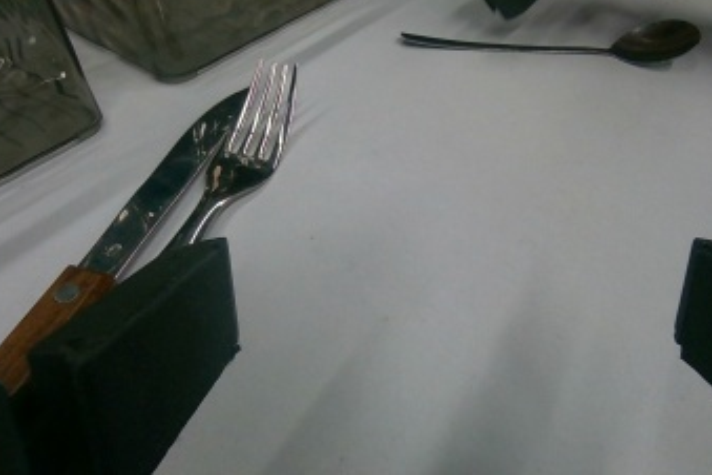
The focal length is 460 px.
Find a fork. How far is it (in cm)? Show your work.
Position in the image: (242, 169)
Opposite edges: (219, 151), (268, 176)
Apparent size = √((268 - 219)² + (176 - 151)²) = 55 px
True size ≈ 2.2 cm
Depth = focal length × true size / apparent size = 460 × 2.2 / 55 = 18.4 cm
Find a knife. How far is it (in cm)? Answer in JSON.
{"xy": [87, 280], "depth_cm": 12.8}
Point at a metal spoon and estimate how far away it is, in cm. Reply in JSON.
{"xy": [662, 38], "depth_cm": 27.9}
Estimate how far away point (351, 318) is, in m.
0.144
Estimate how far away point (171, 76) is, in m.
0.201
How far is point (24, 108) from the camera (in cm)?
15.0
